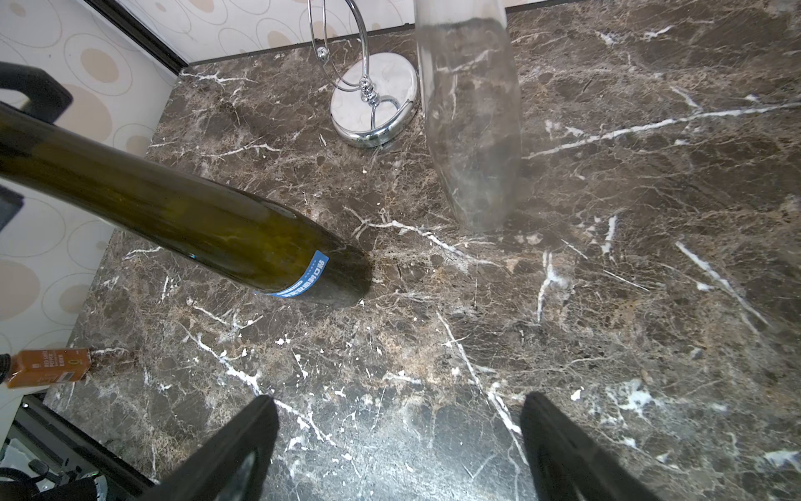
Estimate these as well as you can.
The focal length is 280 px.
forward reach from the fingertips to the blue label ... 14.6 cm.
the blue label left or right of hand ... Left.
